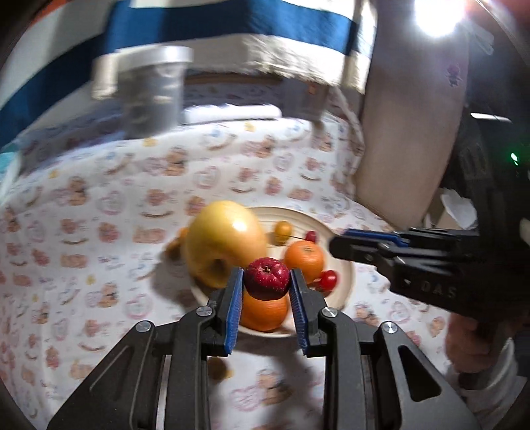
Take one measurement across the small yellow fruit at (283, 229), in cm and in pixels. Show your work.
Real span ~ 3.3 cm
Endpoints: (283, 220), (283, 244)
Apparent span = 244 - 220 = 24 px
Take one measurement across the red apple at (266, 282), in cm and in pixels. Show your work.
Real span ~ 2.6 cm
Endpoints: (266, 257), (266, 300)
Apparent span = 300 - 257 = 43 px
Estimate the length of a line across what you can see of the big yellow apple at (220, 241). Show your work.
Real span ~ 8.4 cm
Endpoints: (187, 267), (255, 216)
Apparent span = sqrt((255 - 187)**2 + (267 - 216)**2) = 85 px
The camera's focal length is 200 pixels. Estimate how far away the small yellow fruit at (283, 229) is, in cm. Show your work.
Depth = focal length * real span / apparent span = 200 * 3.3 / 24 = 27.5 cm
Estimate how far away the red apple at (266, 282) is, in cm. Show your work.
Depth = focal length * real span / apparent span = 200 * 2.6 / 43 = 12.1 cm
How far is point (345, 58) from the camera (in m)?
0.21
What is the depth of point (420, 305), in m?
0.21
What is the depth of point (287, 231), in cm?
27.0
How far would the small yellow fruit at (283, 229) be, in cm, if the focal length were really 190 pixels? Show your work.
Depth = focal length * real span / apparent span = 190 * 3.3 / 24 = 26.1 cm
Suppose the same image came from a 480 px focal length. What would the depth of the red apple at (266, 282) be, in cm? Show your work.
Depth = focal length * real span / apparent span = 480 * 2.6 / 43 = 29.0 cm
